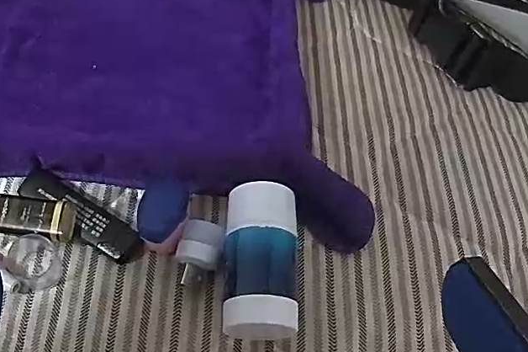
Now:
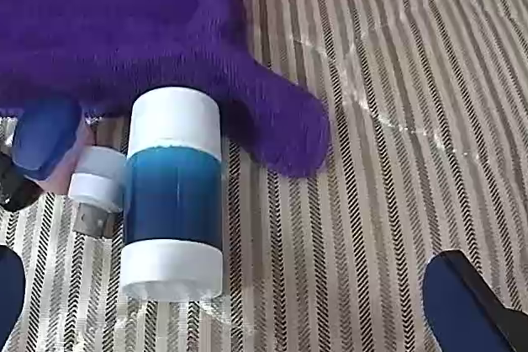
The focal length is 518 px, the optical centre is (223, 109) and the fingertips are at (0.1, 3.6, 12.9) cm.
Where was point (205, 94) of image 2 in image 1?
[287, 187]
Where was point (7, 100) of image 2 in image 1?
[115, 172]
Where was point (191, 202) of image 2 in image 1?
[279, 268]
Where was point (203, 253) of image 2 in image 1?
[288, 306]
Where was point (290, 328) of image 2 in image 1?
out of view
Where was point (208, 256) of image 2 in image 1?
[291, 308]
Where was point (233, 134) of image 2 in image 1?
[300, 216]
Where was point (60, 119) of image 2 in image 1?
[176, 197]
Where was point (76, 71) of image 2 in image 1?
[174, 153]
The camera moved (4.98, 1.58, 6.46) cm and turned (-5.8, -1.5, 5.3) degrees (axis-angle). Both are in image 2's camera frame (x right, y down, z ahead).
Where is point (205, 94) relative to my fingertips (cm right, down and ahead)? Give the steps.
Same point in image 1: (287, 187)
Lens distortion: small
Without the rotation = (287, 187) rotated by (5.8, 1.5, -5.3) degrees = (305, 127)
Disparity in x = 305 - 205 = 100 px
Pixels from centre = 305 - 223 = 82 px
Depth = (focal length * move right - pixels from centre * move ahead) / disparity = (518 * 4.98 - 82 * 6.46) / 100 = (2579.64 - 529.72) / 100 = 2049.92 / 100 = 20.5 cm
Right of the camera = (x - centre x) * depth / focal length = (205 - 223) * 20.5 / 518 = -0.7 cm
Down from the camera = (y - centre y) * depth / focal length = (94 - 109) * 20.5 / 518 = -0.6 cm
From the fingertips = (right, down, depth) - fingertips = (-0.7, -0.6, 20.5) - (0.1, 3.6, 12.9) = (-0.8, -4.2, 7.6) cm
If I closed now, would that point be between the fingertips? no
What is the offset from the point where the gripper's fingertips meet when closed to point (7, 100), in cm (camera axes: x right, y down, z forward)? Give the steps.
Same point in image 1: (115, 172)
Lens distortion: too large to triangulate
Estimated depth: about 22.4 cm
Right of the camera: about -10.0 cm
Down from the camera: about -0.4 cm
From the fingertips = (right, down, depth) - fingertips = (-10.0, -0.4, 22.4) - (0.1, 3.6, 12.9) = (-10.1, -4.0, 9.5) cm
If I closed now, would that point be between the fingertips? no
